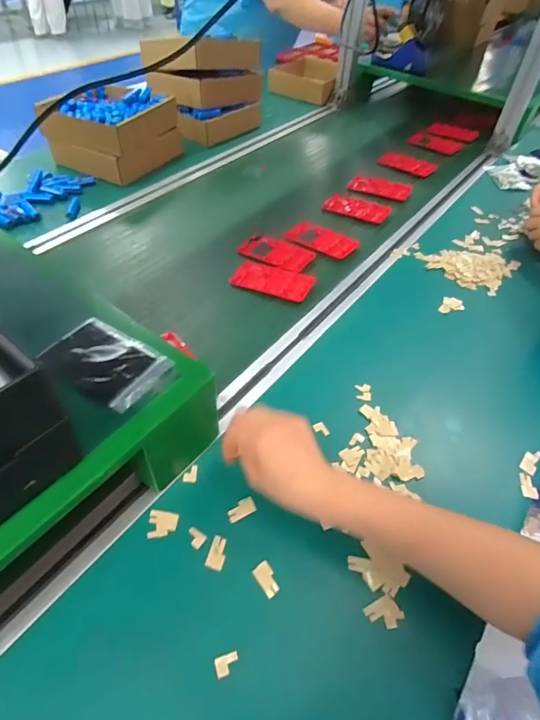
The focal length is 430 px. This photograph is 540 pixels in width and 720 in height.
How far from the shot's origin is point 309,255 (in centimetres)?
70.6

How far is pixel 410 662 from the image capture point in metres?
0.354

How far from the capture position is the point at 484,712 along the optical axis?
0.447 metres

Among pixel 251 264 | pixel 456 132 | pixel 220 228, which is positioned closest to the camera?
pixel 251 264

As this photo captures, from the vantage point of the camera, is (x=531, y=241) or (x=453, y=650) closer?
(x=453, y=650)

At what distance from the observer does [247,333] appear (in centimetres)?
61.4

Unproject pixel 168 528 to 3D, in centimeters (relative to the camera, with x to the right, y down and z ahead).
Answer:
(-9.7, 16.1, 41.3)

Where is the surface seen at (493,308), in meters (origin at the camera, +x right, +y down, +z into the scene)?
(0.339, -0.078, 0.656)

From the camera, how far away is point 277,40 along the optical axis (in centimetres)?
136.2

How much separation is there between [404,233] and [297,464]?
541 millimetres

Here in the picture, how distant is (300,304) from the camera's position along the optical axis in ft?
2.062

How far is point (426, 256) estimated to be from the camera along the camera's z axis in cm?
73.0

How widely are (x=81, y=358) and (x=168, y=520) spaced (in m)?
0.176

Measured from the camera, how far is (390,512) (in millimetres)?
361

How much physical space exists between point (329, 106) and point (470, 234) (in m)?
0.613

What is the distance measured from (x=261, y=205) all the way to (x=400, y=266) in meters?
0.300

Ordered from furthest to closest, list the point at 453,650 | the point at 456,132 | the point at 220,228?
1. the point at 456,132
2. the point at 220,228
3. the point at 453,650

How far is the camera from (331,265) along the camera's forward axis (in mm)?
697

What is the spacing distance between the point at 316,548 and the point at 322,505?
62 millimetres

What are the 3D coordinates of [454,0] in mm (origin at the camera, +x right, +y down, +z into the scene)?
(562, -1090, 1312)

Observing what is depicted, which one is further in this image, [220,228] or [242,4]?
[242,4]

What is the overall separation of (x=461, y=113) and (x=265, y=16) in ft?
2.168

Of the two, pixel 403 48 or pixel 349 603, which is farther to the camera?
pixel 403 48
